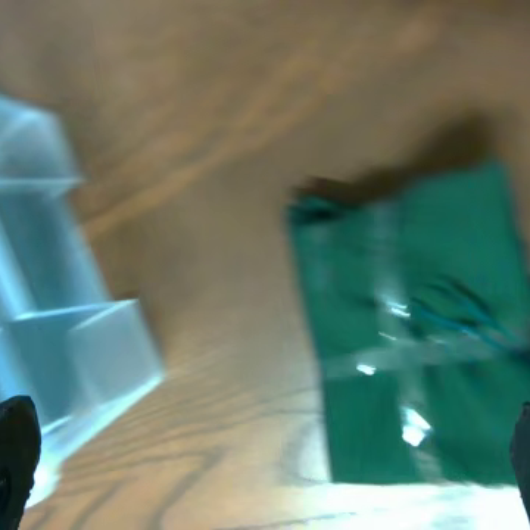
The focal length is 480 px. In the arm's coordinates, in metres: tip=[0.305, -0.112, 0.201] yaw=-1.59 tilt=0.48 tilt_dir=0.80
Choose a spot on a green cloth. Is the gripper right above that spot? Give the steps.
Green cloth: pixel (451, 243)
Where the gripper would land: (391, 296)
Offset right in the image ≈ 0.029 m
Offset up in the image ≈ 0.029 m
Image right, in the arm's axes = (cos(yaw), sin(yaw)) = (cos(-1.59), sin(-1.59)) = (-0.019, -1.000)
Image up, in the arm's axes = (-sin(yaw), cos(yaw)) = (1.000, -0.019)
Move = offset right × image right + offset up × image up = 0.029 × (-0.019, -1.000) + 0.029 × (1.000, -0.019) = (0.028, -0.030) m
Target = tip + move = (0.305, -0.112) + (0.028, -0.030) = (0.333, -0.142) m
Distance to move = √(0.028² + (-0.030)²) = 0.041 m
Lined up (within 0.02 m)? 0.041 ≥ 0.02, so no
